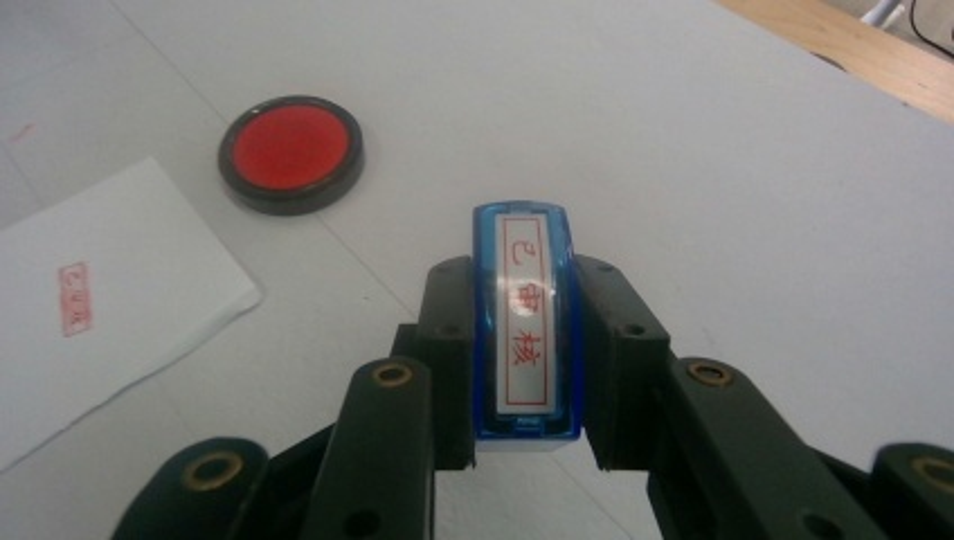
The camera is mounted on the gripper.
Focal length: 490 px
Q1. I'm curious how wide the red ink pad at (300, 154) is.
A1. 6.8 centimetres.

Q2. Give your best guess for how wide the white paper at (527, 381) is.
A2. 1.3 centimetres.

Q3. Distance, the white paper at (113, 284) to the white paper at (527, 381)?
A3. 19.7 centimetres.

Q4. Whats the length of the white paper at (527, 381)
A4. 4.8 centimetres.

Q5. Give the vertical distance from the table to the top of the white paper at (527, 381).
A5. 9.0 centimetres.

